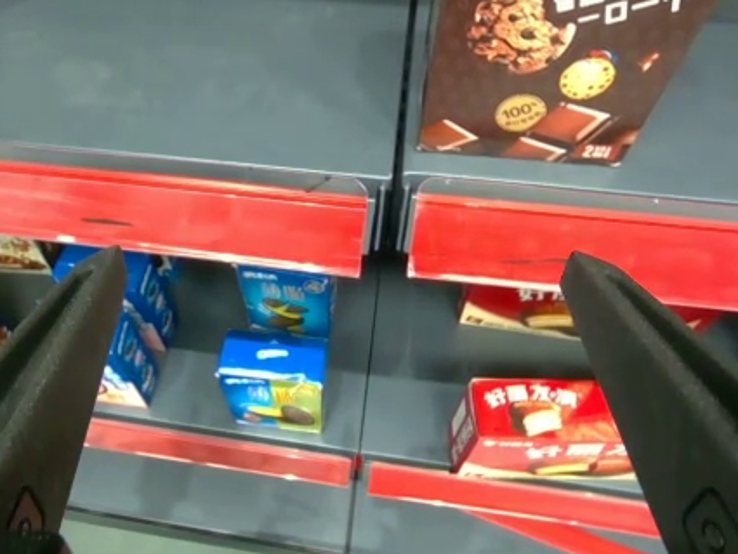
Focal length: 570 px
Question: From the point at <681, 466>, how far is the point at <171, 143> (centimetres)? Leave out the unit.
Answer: 26.0

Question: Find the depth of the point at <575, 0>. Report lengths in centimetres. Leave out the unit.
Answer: 20.6

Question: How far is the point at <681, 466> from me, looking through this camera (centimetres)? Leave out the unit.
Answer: 9.2

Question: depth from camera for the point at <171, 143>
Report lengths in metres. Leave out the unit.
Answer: 0.282

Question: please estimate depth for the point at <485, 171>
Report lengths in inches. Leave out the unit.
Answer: 10.5

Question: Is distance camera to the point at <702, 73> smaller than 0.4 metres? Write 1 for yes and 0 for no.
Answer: 1

